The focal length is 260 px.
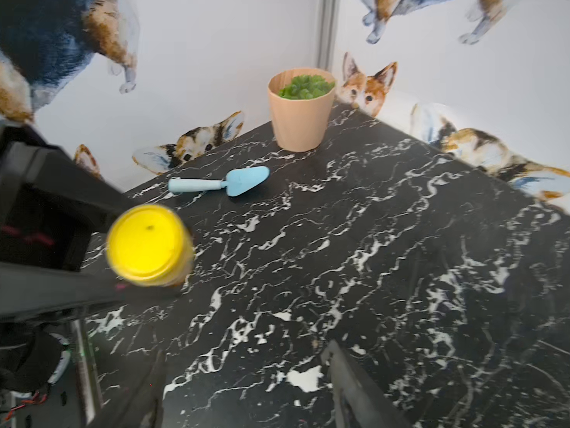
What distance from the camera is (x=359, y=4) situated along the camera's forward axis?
0.59 m

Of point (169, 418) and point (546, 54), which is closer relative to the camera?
point (169, 418)

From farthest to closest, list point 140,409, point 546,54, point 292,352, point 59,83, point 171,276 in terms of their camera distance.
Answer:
point 546,54 → point 59,83 → point 292,352 → point 171,276 → point 140,409

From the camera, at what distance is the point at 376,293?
38.0 cm

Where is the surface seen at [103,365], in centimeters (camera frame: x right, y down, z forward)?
(-23.5, 18.4, 30.6)

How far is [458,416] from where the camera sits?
0.30 m

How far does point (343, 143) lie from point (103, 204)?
539 millimetres

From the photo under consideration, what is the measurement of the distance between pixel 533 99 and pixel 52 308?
0.67 metres

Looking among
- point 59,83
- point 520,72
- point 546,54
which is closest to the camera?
point 59,83

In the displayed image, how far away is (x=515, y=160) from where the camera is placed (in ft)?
1.77

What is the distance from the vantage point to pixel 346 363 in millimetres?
87

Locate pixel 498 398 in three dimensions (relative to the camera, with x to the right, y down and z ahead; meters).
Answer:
(0.225, 0.184, 0.312)

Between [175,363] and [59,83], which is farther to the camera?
[59,83]

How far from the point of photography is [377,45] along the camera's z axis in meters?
0.61

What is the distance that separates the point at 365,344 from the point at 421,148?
40.5cm

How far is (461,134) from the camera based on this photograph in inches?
22.91

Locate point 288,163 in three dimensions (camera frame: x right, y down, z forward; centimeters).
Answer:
(0.3, -9.9, 55.0)

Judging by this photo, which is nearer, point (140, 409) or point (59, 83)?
point (140, 409)

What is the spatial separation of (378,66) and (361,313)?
1.733 ft

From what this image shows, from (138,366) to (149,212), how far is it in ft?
1.01

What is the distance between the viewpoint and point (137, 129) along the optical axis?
1.634 feet

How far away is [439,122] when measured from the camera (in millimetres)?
599

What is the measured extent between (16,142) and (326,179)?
1.514ft
